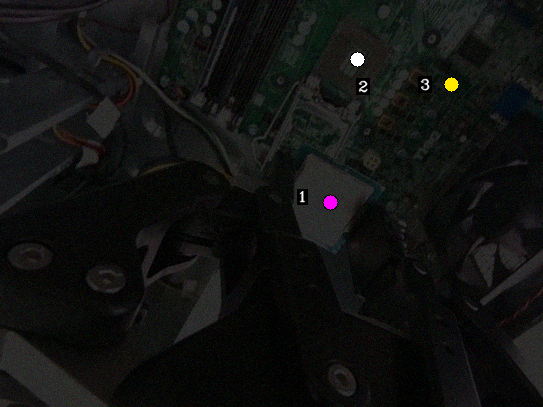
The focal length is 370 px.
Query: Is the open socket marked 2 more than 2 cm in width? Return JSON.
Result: {"value": true}
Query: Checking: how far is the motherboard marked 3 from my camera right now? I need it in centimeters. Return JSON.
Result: {"value_cm": 26.2}
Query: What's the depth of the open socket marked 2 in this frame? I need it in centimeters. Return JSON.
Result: {"value_cm": 25.4}
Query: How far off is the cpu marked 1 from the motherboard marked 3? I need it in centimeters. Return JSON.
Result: {"value_cm": 17.2}
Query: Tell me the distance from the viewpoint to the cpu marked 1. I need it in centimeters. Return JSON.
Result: {"value_cm": 15.2}
